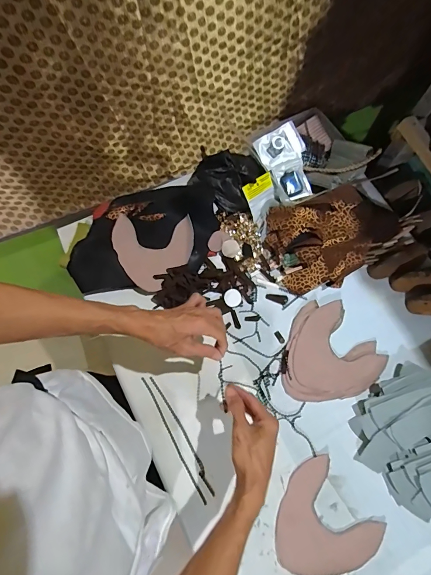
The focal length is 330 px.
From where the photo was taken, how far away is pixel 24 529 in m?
0.240

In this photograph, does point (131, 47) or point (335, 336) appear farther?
point (335, 336)

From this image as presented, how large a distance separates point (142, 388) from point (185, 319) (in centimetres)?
20.4

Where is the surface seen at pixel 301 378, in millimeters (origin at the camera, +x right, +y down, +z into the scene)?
(162, 173, 635)

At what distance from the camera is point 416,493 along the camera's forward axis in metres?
0.550

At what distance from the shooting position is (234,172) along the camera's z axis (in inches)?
27.26

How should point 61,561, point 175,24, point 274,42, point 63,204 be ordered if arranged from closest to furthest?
point 61,561 → point 175,24 → point 274,42 → point 63,204

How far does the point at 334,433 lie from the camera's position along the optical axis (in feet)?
1.991

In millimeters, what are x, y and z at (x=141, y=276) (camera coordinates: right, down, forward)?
(-149, -23, 669)

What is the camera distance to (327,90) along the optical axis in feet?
2.688

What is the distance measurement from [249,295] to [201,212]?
20.2cm

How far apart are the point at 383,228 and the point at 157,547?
69.9 centimetres

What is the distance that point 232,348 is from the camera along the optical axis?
65.7 cm

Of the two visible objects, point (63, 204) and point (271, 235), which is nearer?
point (271, 235)

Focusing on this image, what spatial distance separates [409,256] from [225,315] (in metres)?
0.396

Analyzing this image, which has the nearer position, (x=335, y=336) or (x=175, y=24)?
(x=175, y=24)

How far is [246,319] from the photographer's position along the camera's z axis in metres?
0.675

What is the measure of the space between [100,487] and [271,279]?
1.591 feet

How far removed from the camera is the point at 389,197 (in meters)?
0.780

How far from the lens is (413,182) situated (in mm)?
795

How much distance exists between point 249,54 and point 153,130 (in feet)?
0.798

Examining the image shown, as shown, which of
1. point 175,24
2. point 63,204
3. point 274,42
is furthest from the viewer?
point 63,204

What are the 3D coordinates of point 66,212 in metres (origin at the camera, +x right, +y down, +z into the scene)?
(-0.375, -0.187, 0.841)
